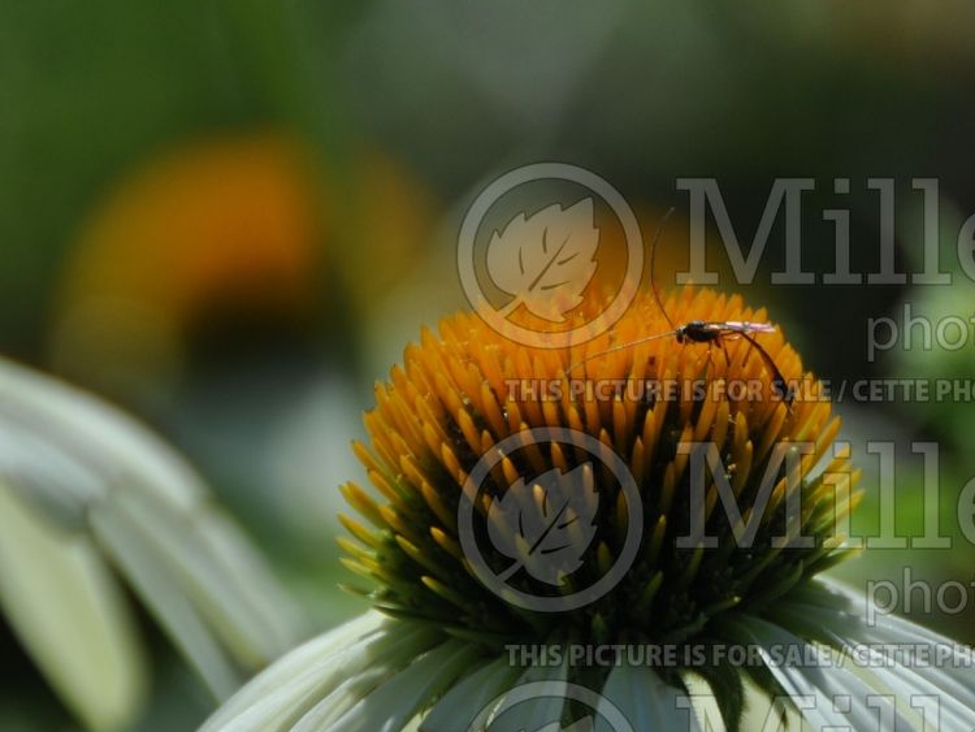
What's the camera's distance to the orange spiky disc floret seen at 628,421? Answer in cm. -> It's 15.5 cm away.
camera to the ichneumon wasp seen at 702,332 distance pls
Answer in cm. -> It's about 15.6 cm away.
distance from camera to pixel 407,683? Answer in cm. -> Pixel 407,683 sits about 14.8 cm away.
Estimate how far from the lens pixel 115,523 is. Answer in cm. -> I'd say 17.6 cm.
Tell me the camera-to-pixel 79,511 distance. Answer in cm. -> It's 17.5 cm away.
